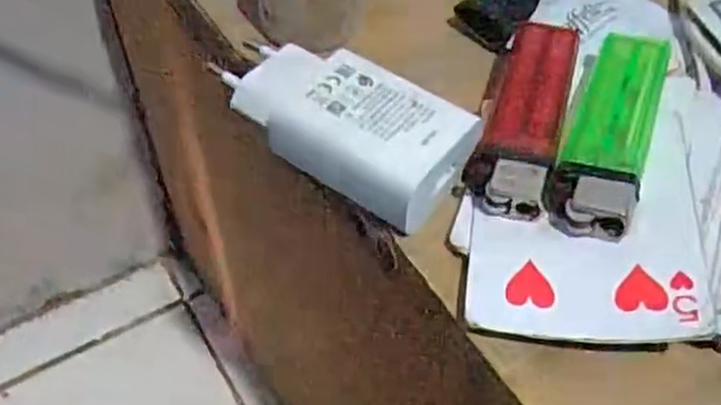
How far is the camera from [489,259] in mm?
209

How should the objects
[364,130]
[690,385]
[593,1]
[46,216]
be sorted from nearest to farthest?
[690,385], [364,130], [593,1], [46,216]

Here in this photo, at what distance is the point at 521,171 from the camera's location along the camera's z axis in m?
0.215

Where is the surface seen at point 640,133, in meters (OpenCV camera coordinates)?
(0.085, -0.021, 0.226)

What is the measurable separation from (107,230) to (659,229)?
19.62 inches

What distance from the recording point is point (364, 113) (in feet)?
0.721

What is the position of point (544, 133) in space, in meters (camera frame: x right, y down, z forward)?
(0.056, -0.021, 0.227)

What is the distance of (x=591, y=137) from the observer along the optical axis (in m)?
0.224

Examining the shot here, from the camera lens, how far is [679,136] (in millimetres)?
230

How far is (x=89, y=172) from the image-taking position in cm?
58.0

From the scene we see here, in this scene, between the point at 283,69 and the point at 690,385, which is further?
the point at 283,69

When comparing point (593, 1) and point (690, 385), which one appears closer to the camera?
point (690, 385)

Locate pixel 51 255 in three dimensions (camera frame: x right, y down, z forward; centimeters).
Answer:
(-24.4, 4.2, 58.7)

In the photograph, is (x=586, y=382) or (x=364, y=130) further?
(x=364, y=130)

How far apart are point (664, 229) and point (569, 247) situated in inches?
1.05

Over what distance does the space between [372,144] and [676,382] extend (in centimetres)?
10.3

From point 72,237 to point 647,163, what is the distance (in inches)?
19.28

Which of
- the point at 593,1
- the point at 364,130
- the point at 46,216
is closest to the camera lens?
the point at 364,130

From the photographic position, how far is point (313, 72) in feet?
0.758

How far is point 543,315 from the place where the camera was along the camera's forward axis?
0.644 ft

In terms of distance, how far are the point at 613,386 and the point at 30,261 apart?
1.639 feet

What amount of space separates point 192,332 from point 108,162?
149mm

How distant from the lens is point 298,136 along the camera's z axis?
22.1cm
